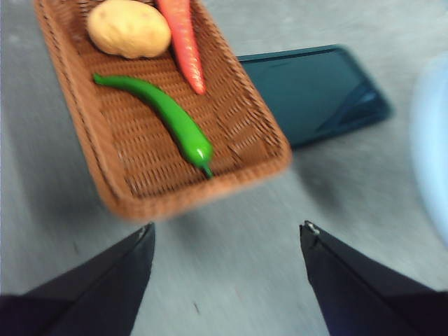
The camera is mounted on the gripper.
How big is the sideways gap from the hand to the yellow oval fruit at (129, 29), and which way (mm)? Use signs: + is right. -113
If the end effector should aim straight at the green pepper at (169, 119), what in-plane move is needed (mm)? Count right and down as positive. (-66, +0)
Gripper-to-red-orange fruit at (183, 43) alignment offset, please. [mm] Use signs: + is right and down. (-57, -78)
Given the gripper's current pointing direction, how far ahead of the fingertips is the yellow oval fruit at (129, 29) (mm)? 288
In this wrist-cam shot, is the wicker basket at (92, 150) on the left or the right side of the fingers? left
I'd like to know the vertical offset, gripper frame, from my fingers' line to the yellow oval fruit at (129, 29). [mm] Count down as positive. -92
